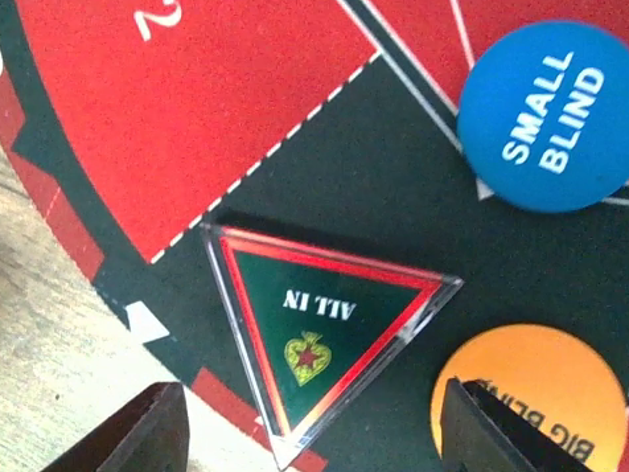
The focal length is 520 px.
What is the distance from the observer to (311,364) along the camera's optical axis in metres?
0.142

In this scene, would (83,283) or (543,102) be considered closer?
(543,102)

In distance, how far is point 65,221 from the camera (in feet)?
0.498

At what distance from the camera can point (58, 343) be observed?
6.13 inches

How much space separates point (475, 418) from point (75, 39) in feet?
0.482

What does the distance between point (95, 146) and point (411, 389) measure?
114 millimetres

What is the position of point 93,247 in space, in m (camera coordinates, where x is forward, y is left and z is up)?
(0.151, 0.065, -0.004)

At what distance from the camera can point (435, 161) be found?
13.9 cm

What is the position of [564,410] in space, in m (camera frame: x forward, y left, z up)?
(0.134, -0.065, -0.045)

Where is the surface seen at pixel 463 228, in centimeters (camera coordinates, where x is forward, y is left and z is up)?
(13.9, -4.0, 0.2)

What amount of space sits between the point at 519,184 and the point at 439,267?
0.098 feet

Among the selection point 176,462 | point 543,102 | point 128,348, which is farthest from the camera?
point 128,348

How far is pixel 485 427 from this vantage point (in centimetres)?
7.3

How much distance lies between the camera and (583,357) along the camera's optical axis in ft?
0.440

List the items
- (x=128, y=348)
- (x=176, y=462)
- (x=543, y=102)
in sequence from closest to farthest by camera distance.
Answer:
(x=176, y=462) < (x=543, y=102) < (x=128, y=348)

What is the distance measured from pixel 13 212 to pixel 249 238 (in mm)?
76

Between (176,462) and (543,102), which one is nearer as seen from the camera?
(176,462)

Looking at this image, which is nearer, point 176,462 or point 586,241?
point 176,462

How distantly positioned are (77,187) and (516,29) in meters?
0.130

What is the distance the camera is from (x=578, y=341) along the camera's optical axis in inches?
5.30

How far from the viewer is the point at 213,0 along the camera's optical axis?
14.5 cm

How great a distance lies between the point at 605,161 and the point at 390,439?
92 millimetres

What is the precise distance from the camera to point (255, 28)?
144 millimetres
